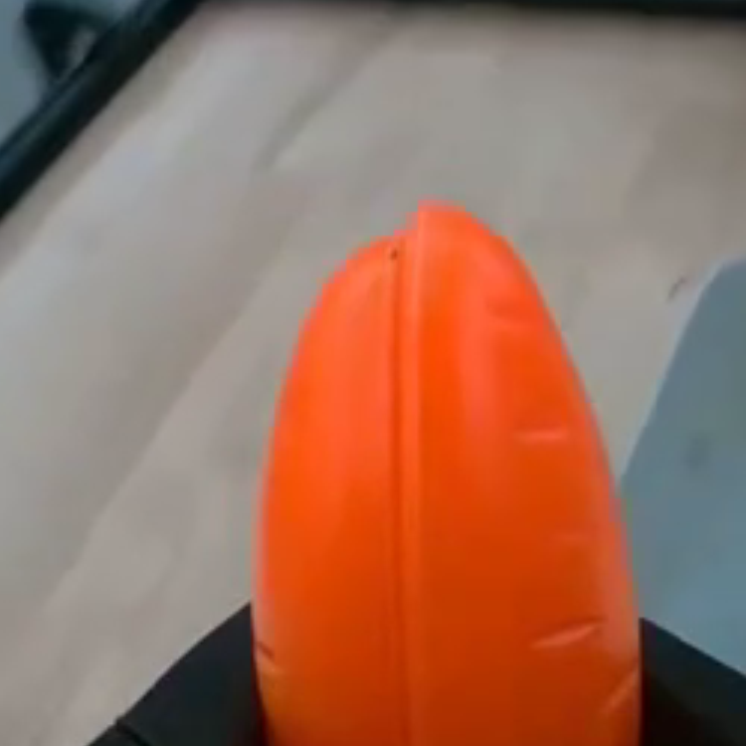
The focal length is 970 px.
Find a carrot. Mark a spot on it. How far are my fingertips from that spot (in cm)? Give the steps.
Where the fingertips would meet: pixel (467, 665), depth ≈ 11.0 cm
Carrot: pixel (443, 607), depth ≈ 7.1 cm
Ahead = object depth - fingertip depth = 7.1 - 11.0 = -3.9 cm
Right of the fingertips ≈ -0.5 cm
Down from the fingertips ≈ -1.1 cm
Straight-line distance = sqrt(ahead^2 + right^2 + down^2) = sqrt((-3.9)^2 + (-0.5)^2 + (-1.1)^2) = 4.1 cm
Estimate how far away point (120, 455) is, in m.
0.380
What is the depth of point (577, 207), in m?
0.419
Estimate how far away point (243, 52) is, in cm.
54.2
